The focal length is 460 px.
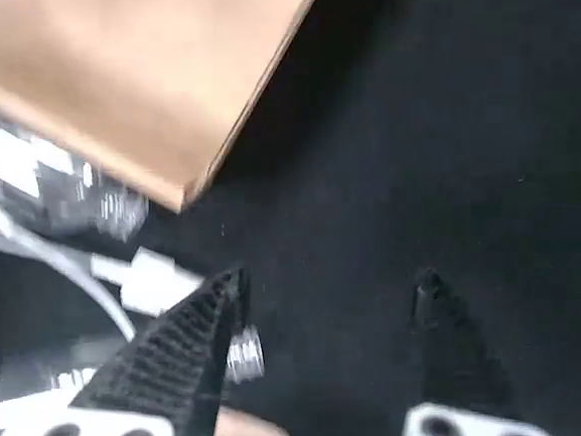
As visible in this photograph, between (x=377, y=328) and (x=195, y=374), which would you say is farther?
(x=377, y=328)

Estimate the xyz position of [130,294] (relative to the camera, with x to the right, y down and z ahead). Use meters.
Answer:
(-0.075, 0.036, 0.215)

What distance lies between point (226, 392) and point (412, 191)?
0.133 meters

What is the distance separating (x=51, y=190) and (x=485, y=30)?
20.0cm

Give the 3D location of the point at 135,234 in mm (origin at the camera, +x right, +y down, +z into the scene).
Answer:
(-71, 7, 209)

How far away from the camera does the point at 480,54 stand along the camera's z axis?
0.640 feet

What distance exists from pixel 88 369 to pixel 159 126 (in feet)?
0.404

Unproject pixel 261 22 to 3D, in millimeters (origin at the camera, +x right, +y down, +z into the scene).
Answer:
(-12, -80, 188)

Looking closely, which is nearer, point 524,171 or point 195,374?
point 195,374

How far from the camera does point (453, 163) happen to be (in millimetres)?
205

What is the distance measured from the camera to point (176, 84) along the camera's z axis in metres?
0.193

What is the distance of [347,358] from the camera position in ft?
0.739

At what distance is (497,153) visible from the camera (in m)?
0.204

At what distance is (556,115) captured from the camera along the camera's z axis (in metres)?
0.201

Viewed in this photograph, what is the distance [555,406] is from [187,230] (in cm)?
20.3

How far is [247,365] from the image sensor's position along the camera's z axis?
0.738 feet

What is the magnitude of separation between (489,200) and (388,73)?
7.4 centimetres

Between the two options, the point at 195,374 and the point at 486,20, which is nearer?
the point at 195,374

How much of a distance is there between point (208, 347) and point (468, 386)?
0.053 metres

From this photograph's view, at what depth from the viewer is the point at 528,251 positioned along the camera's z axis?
0.704 feet

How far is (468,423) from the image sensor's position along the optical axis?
0.255 ft
